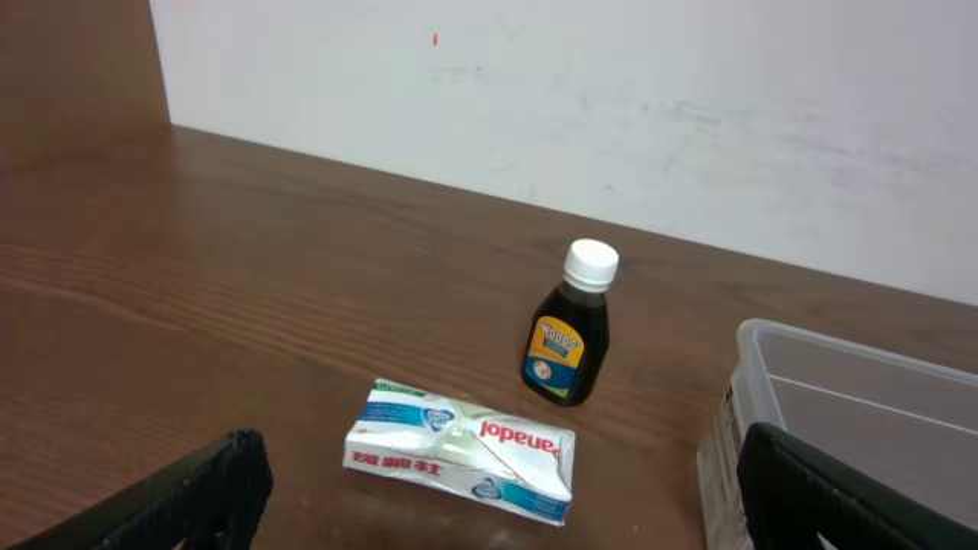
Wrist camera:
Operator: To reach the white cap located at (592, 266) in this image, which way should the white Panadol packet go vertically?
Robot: Up.
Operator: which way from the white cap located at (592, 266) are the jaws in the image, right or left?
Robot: Left.
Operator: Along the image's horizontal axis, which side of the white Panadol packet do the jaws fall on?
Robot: Right.
